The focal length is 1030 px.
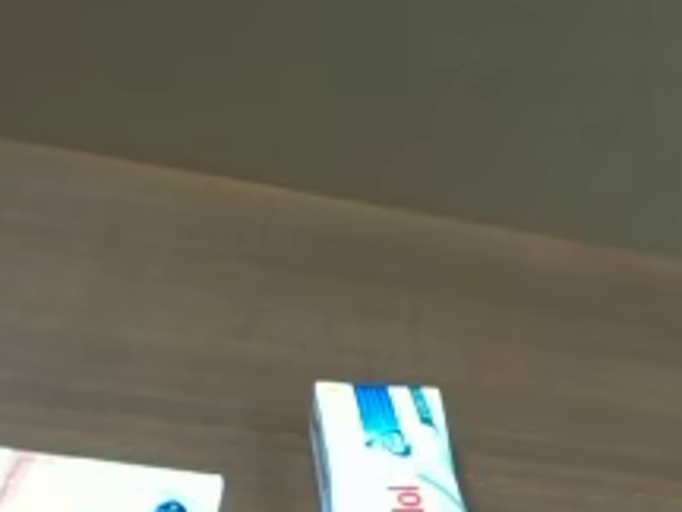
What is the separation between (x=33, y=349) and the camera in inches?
17.25

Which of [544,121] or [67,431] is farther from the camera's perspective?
[544,121]

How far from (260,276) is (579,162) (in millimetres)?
205

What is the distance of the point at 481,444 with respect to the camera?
16.59 inches

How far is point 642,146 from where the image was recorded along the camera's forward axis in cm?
59.2

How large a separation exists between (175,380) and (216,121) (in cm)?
22.2

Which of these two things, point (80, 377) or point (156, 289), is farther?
point (156, 289)

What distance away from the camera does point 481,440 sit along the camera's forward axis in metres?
0.424

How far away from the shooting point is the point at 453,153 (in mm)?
606

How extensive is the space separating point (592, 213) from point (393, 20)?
0.164 m

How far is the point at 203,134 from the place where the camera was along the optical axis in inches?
24.27

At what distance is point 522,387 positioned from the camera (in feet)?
1.534

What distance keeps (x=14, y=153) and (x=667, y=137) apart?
1.234ft

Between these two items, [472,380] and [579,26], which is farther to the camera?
[579,26]

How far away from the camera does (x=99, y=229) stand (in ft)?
1.790

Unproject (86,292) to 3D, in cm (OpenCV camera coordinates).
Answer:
(-11.6, 1.8, 48.8)

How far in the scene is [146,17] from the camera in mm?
588

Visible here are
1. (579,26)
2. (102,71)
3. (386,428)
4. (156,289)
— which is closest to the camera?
(386,428)

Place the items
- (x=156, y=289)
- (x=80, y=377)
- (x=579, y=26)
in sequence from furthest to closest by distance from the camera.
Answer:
(x=579, y=26) → (x=156, y=289) → (x=80, y=377)

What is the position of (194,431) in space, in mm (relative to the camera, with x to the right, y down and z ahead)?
(-57, 69, 403)

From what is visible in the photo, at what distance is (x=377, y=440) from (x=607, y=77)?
300mm

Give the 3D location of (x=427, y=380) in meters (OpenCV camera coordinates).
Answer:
(0.040, 0.057, 0.459)

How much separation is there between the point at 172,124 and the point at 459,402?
266mm
